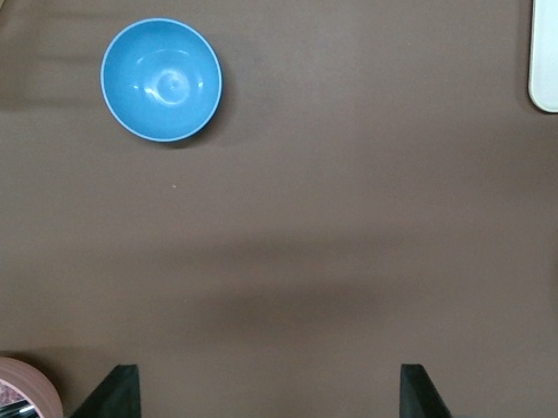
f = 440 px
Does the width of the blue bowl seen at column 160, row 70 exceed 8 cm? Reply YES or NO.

YES

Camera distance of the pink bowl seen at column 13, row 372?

I'd estimate 53 cm.

